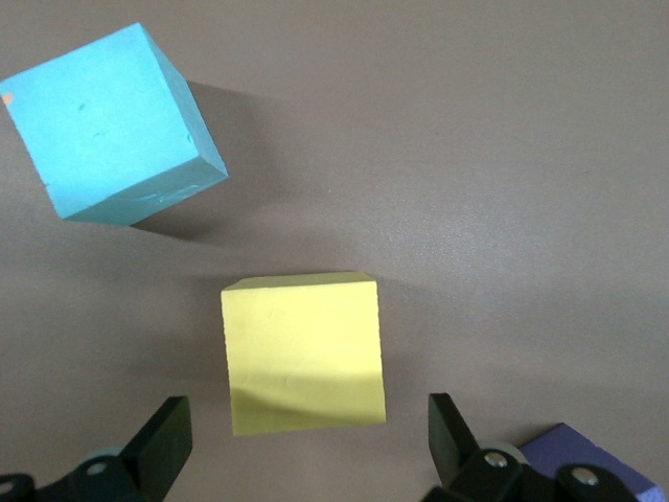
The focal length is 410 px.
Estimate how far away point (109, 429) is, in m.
0.219
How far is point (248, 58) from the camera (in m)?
0.218
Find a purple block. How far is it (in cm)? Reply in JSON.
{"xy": [560, 447], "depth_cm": 21.7}
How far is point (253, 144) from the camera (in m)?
0.220
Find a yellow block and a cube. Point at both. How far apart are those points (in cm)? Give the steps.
Yellow block: pixel (303, 344), depth ~ 16.5 cm
Cube: pixel (106, 115), depth ~ 16.0 cm
Gap across the image ~ 12.1 cm
Depth gap = 16.5 - 16.0 = 0.5 cm
Total distance = sqrt(gap across the image**2 + depth gap**2) = sqrt(12.1**2 + 0.5**2) = 12.1 cm
